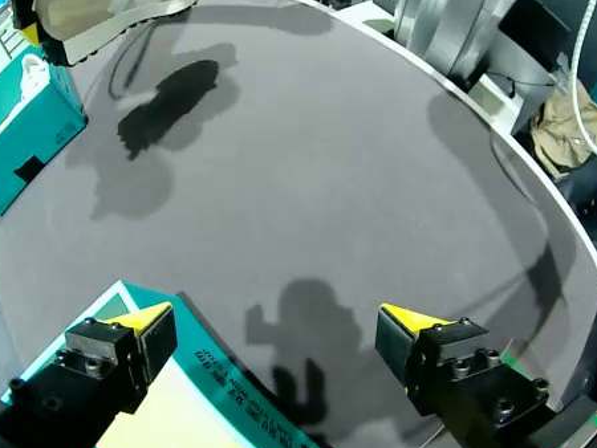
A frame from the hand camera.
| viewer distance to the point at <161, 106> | 43cm |
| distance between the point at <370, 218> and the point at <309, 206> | 9cm |
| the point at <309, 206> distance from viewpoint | 38cm |
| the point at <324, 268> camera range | 35cm |
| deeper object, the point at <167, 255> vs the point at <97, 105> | The point at <97, 105> |
